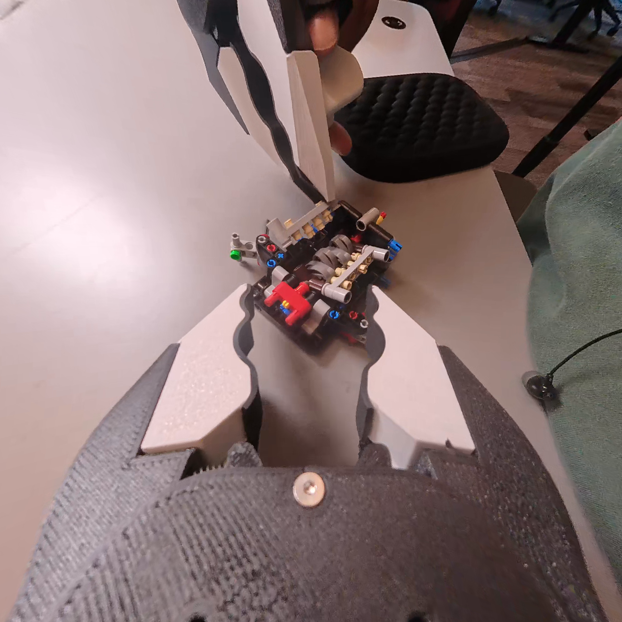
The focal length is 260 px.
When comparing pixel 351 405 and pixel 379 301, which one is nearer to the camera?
pixel 379 301

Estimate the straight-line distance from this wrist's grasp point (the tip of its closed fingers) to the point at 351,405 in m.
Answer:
0.074

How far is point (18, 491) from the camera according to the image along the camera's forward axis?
119 millimetres

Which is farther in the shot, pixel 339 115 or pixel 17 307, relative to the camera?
pixel 339 115

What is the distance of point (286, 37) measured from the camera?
11.1 centimetres

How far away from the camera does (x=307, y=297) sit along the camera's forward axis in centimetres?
15.3

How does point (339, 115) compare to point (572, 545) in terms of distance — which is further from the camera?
point (339, 115)

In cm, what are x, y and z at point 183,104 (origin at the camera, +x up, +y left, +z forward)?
(18.9, 11.6, 23.9)

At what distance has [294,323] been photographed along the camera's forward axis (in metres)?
0.157

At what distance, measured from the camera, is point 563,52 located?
2166 millimetres

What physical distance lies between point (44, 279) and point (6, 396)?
0.069 meters

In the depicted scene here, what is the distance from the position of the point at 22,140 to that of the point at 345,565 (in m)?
0.323

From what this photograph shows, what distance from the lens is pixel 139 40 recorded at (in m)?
0.268

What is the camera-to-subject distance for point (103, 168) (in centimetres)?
19.9

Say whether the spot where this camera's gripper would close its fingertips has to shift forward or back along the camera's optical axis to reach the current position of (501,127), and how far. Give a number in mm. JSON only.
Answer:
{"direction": "forward", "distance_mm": 111}

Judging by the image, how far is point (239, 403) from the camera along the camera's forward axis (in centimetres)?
7.1

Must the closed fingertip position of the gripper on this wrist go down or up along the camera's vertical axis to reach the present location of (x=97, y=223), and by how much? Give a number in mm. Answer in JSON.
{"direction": "up", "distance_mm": 46}

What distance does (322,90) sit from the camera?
0.448ft

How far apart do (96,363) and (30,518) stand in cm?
6.9

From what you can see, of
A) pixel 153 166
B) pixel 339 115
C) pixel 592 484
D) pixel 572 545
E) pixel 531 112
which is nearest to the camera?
pixel 572 545

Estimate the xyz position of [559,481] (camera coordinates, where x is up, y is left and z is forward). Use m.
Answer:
(-0.100, -0.145, 0.152)

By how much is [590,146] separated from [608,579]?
269 millimetres

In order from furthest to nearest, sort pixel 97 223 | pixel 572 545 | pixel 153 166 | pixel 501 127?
1. pixel 501 127
2. pixel 153 166
3. pixel 97 223
4. pixel 572 545

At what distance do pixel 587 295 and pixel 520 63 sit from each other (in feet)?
9.676

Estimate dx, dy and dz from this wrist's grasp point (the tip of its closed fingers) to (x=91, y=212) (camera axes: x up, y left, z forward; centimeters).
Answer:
(5.5, 15.3, 3.0)

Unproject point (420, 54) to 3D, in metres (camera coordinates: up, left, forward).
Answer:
(0.326, -0.140, 0.333)
